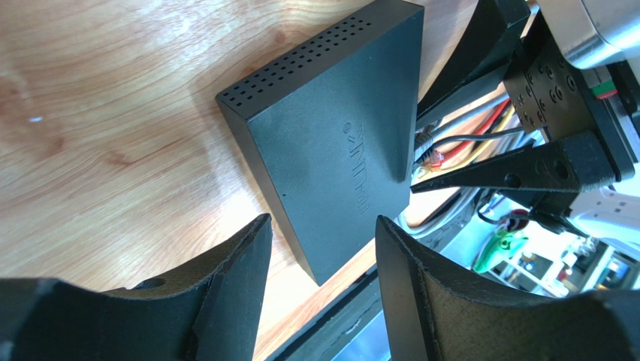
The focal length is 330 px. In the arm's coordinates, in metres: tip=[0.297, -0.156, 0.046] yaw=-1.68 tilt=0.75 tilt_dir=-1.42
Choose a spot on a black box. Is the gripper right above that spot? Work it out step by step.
Black box: pixel (318, 112)
Spot straight below the gripper: (296, 201)
Offset right in the picture ≈ 0.012 m
Offset up in the picture ≈ 0.045 m
Picture right, in the arm's axes = (cos(yaw), sin(yaw)) = (cos(-1.68), sin(-1.68)) = (-0.109, -0.994)
Picture up, in the arm's axes = (-sin(yaw), cos(yaw)) = (0.994, -0.109)
Move = offset right · picture right + offset up · picture up = 0.012 · (-0.109, -0.994) + 0.045 · (0.994, -0.109) = (0.043, -0.017) m
New position = tip + move = (0.297, -0.156) + (0.043, -0.017) = (0.340, -0.173) m
Distance to move = √(0.043² + (-0.017)²) = 0.046 m
Lined up (within 0.02 m)? 0.046 ≥ 0.02, so no
